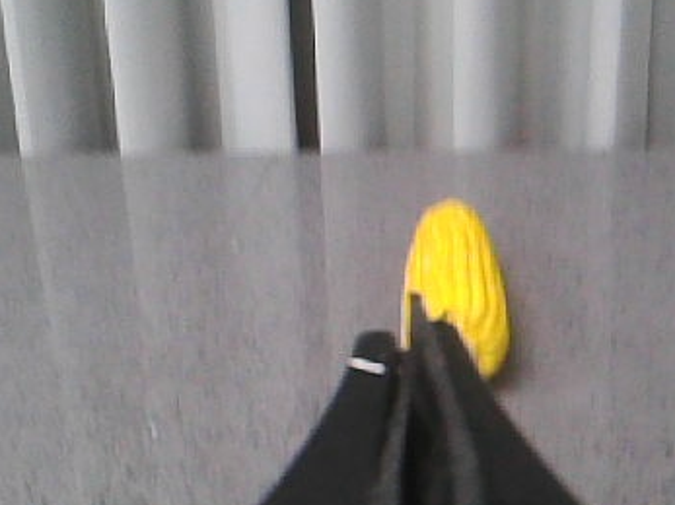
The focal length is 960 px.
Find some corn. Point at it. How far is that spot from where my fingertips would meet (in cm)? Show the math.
Where the fingertips would meet: pixel (419, 401), depth ≈ 11.7 cm
Corn: pixel (450, 269), depth ≈ 47.1 cm
Ahead = object depth − fingertip depth = 47.1 − 11.7 = 35.4 cm
Right of the fingertips ≈ 2.4 cm
Down from the fingertips ≈ 3.2 cm
Total distance = √(ahead² + right² + down²) = √(35.4² + 2.4² + 3.2²) = 35.6 cm
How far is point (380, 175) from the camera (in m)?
0.75
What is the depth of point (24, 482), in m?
0.39
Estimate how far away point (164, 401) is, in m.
0.44
